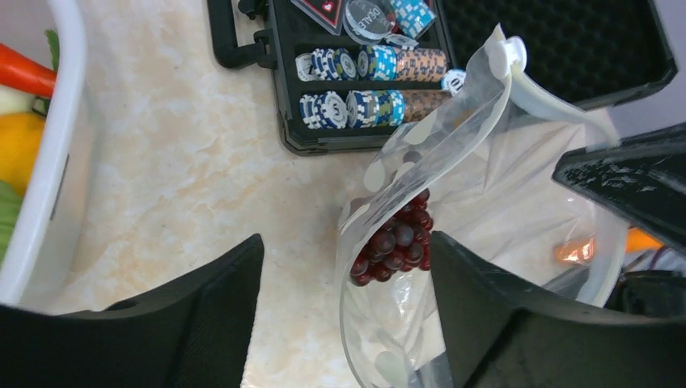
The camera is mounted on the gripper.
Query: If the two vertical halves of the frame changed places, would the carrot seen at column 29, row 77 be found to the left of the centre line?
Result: no
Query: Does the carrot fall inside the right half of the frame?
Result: no
